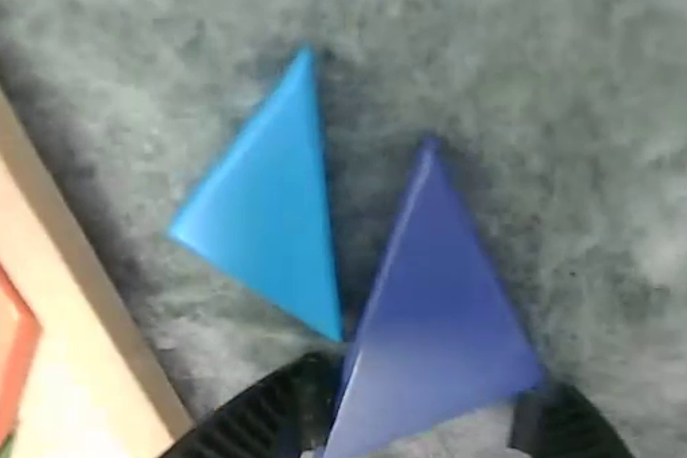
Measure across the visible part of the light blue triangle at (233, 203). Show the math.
True size ≈ 2.3 cm
Endpoints: (180, 209), (327, 194)
Apparent size = sqrt((327 - 180)^2 + (209 - 194)^2) = 148 px
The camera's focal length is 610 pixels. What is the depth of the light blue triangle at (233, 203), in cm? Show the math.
Depth = focal length * true size / apparent size = 610 * 2.3 / 148 = 9.5 cm
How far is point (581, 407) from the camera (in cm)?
10.9
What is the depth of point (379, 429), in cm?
11.1
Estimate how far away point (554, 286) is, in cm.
10.7
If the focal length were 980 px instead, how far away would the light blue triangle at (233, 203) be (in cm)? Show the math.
Depth = focal length * true size / apparent size = 980 * 2.3 / 148 = 15.2 cm
